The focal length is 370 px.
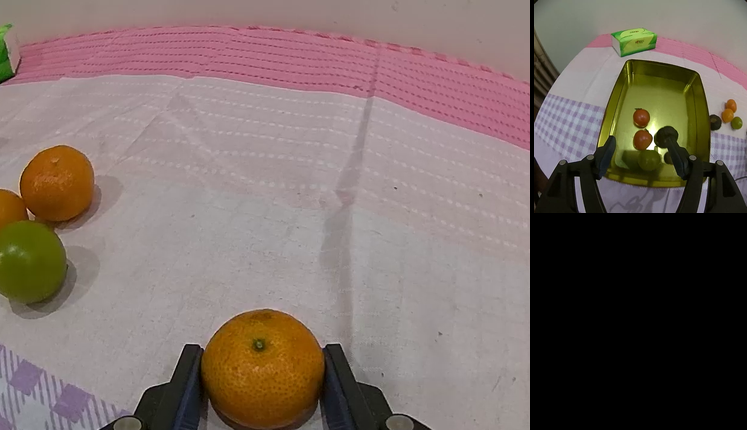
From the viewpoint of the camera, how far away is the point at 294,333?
0.10 metres

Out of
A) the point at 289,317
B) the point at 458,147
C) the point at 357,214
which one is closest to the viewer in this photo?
the point at 289,317

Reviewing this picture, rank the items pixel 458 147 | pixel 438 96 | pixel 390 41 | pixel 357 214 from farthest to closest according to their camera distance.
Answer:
pixel 390 41
pixel 438 96
pixel 458 147
pixel 357 214

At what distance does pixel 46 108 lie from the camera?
277 mm

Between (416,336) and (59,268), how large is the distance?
14.3 centimetres

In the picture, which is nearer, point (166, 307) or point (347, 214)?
point (166, 307)

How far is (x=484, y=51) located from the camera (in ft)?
1.07

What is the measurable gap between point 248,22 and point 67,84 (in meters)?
0.21

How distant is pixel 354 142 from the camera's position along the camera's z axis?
0.22m

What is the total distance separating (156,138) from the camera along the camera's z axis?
22.6 cm

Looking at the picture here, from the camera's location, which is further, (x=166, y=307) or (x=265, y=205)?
(x=265, y=205)

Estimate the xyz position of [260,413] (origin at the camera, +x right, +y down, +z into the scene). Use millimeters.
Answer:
(-1, 55, 93)

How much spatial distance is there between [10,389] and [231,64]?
11.42 inches

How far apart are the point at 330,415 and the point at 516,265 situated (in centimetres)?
12.4

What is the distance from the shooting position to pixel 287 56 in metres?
0.32

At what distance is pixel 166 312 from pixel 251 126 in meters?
0.14

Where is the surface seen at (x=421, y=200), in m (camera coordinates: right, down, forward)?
(0.081, -0.009, 0.182)

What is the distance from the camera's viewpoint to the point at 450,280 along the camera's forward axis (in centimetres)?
14.6

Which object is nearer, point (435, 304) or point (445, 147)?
point (435, 304)

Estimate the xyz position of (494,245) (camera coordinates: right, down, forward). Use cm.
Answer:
(11.4, 1.2, 16.0)

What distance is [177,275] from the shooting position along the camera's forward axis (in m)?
0.15

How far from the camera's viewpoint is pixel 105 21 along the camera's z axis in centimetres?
42.4

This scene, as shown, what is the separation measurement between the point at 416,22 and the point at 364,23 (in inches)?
2.18
